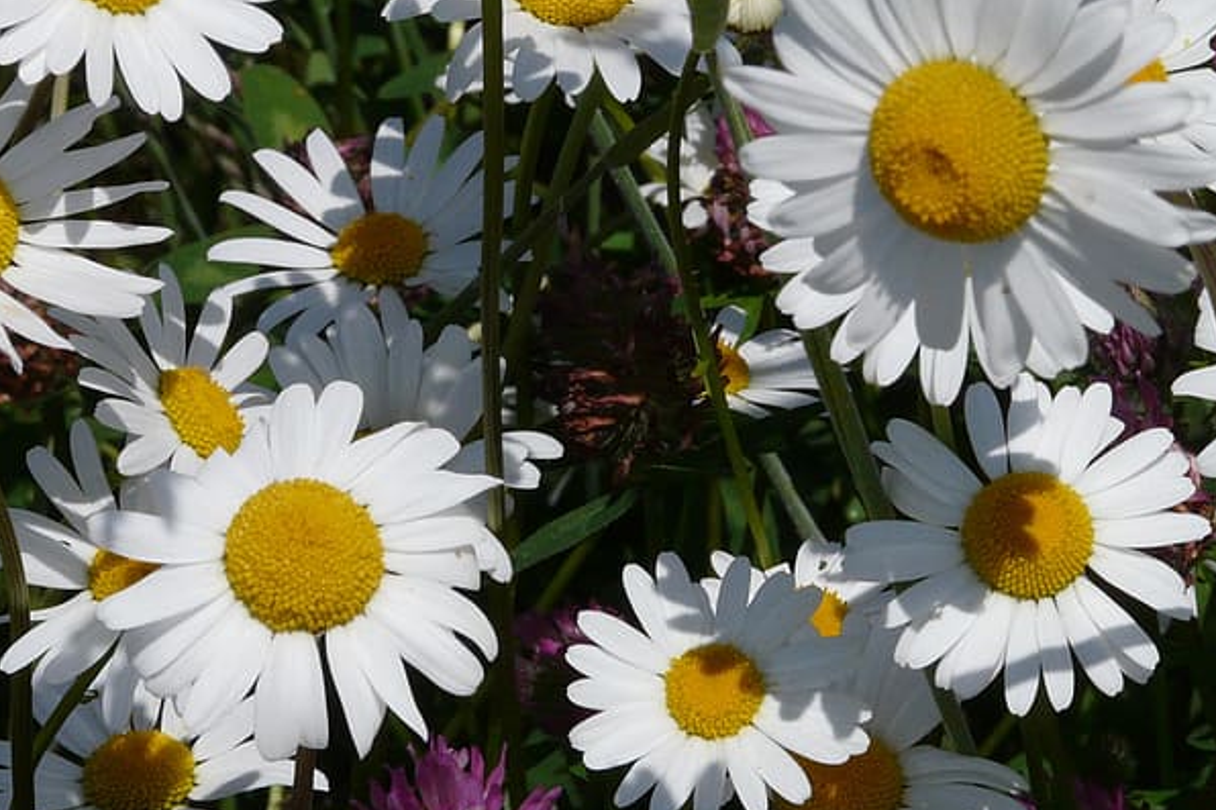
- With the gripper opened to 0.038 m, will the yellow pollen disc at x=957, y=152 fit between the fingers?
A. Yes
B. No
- A
